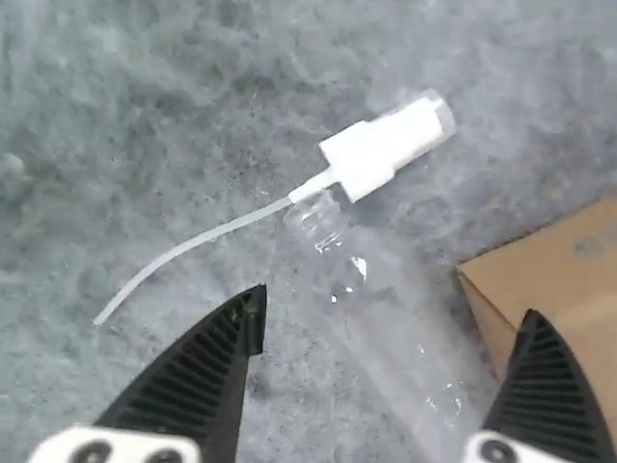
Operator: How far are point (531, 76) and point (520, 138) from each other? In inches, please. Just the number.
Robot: 0.8
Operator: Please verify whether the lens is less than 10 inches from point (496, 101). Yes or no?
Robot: yes
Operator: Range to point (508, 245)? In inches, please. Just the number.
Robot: 6.6
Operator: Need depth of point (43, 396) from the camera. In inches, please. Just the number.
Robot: 6.9
